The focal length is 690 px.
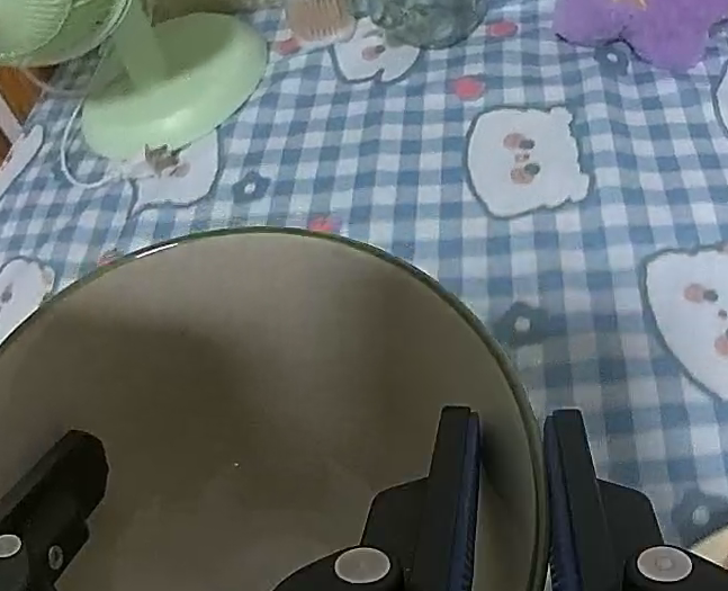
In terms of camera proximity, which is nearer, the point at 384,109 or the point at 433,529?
the point at 433,529

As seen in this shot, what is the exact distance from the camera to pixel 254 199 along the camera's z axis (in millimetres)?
476

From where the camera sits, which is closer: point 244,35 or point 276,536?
point 276,536

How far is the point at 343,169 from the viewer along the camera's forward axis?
473 millimetres

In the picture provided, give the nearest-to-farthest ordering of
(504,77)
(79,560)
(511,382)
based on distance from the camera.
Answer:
(511,382) → (79,560) → (504,77)

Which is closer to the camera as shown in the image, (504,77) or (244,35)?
(504,77)

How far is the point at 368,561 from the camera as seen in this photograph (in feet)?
0.271

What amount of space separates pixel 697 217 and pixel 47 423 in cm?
37.3

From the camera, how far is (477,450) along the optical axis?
10.8cm

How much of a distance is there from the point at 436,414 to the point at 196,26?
54.3cm

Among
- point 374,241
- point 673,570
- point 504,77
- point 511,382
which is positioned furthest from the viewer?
point 504,77

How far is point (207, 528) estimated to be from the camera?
0.552 ft

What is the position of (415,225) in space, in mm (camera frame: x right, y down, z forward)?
(32, -43, 431)

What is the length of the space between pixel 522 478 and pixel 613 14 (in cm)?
43.8

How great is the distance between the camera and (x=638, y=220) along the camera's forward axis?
39.4 centimetres

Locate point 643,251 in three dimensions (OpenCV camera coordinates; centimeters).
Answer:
(16.3, -2.5, 38.3)

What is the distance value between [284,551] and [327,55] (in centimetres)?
45.6

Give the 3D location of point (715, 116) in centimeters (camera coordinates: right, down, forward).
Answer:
(24.0, -12.5, 42.6)

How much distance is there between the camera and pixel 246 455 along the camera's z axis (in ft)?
0.569

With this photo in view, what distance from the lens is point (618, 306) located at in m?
0.368

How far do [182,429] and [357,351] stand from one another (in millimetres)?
54

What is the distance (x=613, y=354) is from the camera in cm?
35.3

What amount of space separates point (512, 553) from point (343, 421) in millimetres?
66
